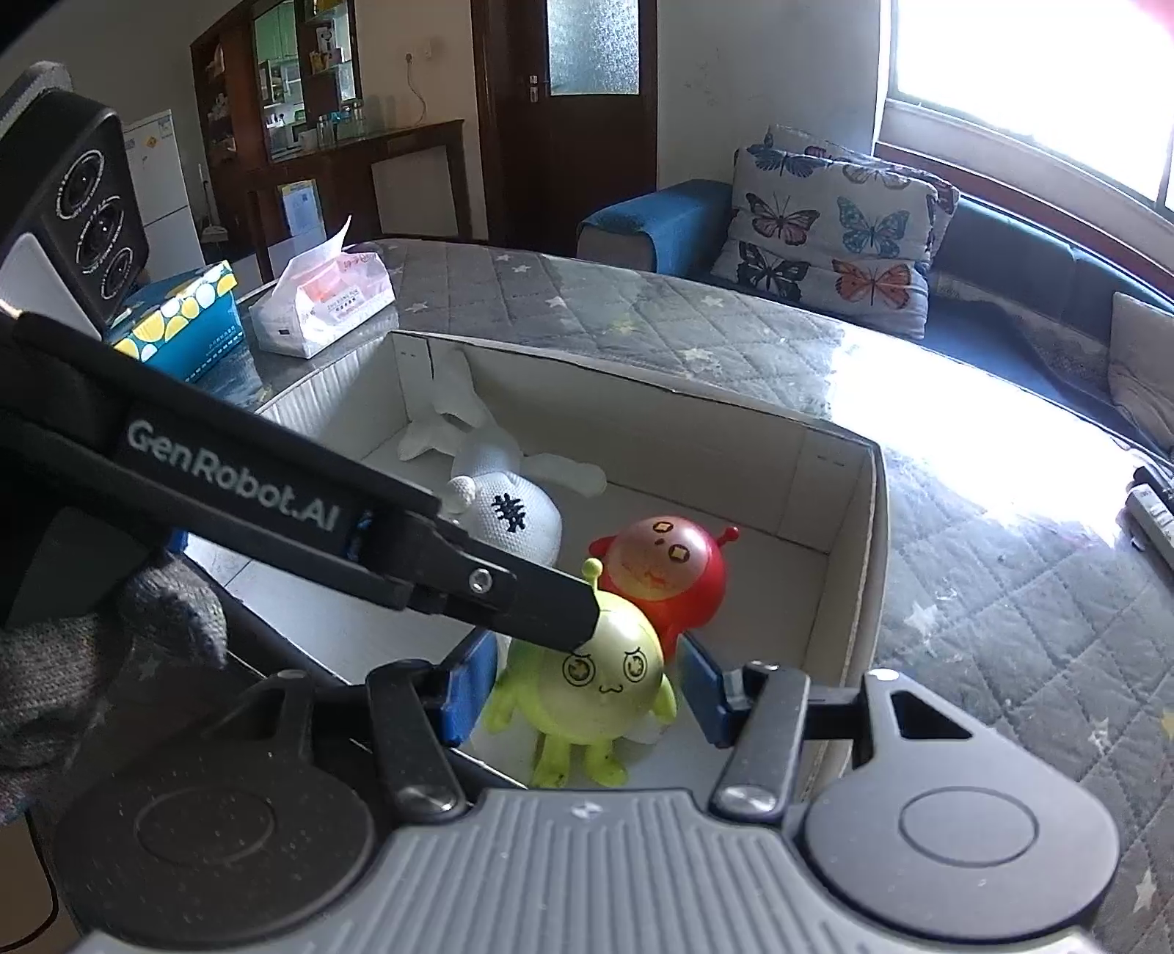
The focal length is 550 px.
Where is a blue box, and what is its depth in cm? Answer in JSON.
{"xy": [184, 316], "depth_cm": 38.2}
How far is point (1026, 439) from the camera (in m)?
0.328
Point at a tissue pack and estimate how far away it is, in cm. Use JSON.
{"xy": [323, 294], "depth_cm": 42.1}
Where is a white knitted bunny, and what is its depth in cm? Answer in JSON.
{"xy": [507, 507], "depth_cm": 21.1}
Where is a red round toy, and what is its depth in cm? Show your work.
Location: (668, 573)
Opposite edges: (636, 522), (716, 611)
Size in the image = sqrt((716 - 636)^2 + (611 - 522)^2) = 120 px
Physical size: about 4.5 cm
Depth = focal length * physical size / size in the image = 550 * 4.5 / 120 = 20.6 cm
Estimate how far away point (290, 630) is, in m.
0.226
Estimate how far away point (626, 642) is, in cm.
15.1
